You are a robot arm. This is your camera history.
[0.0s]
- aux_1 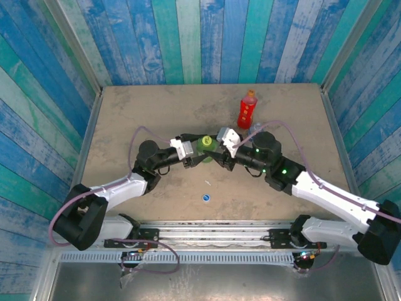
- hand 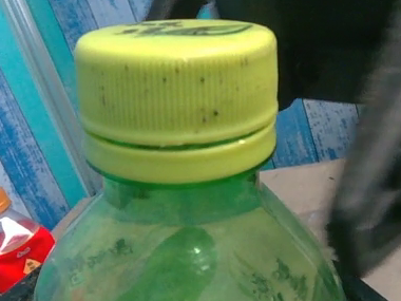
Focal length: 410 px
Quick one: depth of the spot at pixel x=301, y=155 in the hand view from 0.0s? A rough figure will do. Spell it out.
Thirty inches.

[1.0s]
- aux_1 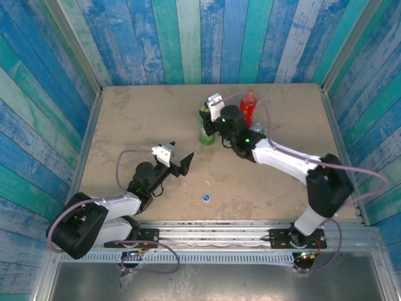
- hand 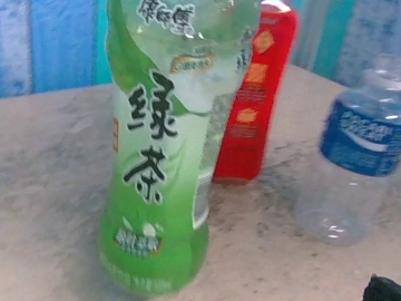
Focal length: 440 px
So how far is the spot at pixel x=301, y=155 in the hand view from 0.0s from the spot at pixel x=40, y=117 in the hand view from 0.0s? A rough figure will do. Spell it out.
Twenty inches.

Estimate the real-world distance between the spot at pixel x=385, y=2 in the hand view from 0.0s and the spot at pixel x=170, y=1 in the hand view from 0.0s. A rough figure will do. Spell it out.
Two inches.

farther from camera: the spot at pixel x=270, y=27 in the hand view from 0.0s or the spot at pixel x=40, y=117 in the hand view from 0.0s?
The spot at pixel x=40, y=117 in the hand view from 0.0s.

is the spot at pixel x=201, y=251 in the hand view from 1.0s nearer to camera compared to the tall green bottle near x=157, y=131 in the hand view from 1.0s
Nope.

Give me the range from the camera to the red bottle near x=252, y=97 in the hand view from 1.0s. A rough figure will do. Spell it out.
Sixteen inches.

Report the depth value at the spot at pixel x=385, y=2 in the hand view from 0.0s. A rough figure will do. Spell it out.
Four inches.

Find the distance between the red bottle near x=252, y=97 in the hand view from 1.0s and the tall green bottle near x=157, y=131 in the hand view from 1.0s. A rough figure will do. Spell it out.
Eight inches.

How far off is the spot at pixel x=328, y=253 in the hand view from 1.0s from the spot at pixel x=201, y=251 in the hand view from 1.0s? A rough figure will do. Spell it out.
Six inches.

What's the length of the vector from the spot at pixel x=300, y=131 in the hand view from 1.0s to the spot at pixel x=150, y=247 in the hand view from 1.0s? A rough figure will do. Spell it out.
Sixteen inches.

